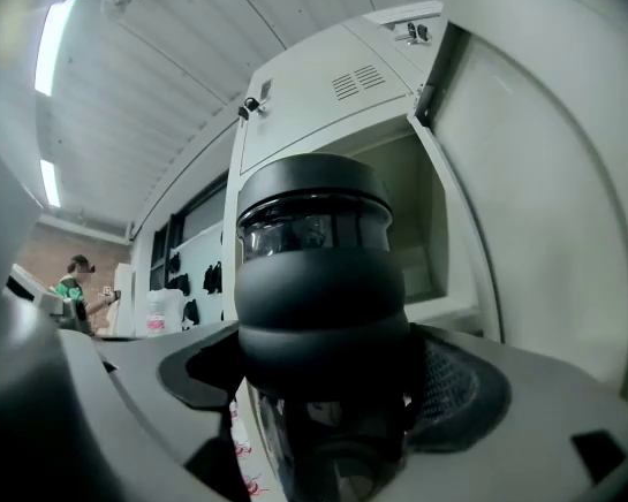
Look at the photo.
[request] The spot at <235, 167> vs the bottle seen at <315, 274>: how much deeper into the scene is the first?
[reply] Looks like 19.4 centimetres.
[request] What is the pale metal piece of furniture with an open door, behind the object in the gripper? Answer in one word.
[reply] Locker
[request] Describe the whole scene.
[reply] A gripper holds a black cup or bottle with a clear band near its top, in front of a pale metal locker with one door open. To the left, a person in a dark cap stands in the background near a brick-coloured wall, and several dark items hang on a pale wall. Long bright lights are fixed to the white ceiling.
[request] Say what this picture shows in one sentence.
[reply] A gripper is holding a black drink container in front of an open metal locker, with a person standing in the background on the left.
[request] please estimate depth for the spot at <338, 182>
[reply] Approximately 8.4 centimetres.
